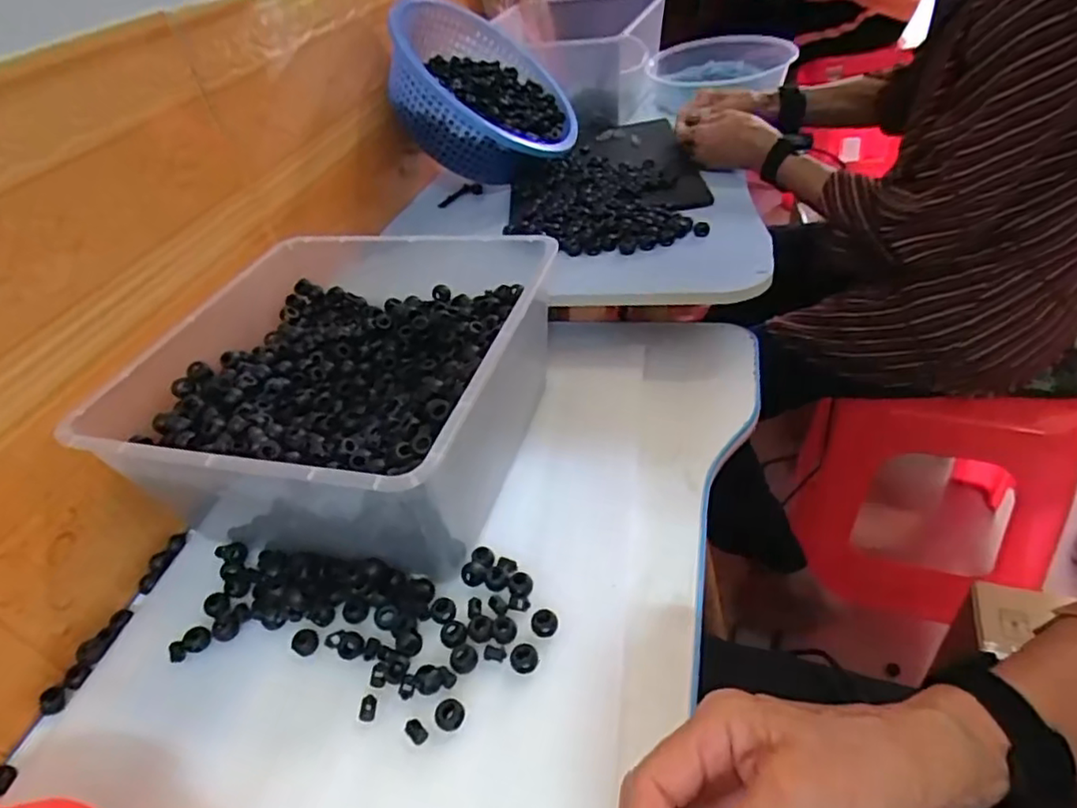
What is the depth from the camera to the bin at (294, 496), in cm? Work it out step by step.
Edge pixels: (57, 428), (530, 425)
Real span across the view: about 40.0 cm
Span in pixels = sqrt((530 - 57)^2 + (428 - 425)^2) = 473 px
Focal length: about 630 px
Distance from the camera = focal length * real span / span in pixels = 630 * 40.0 / 473 = 53.3 cm
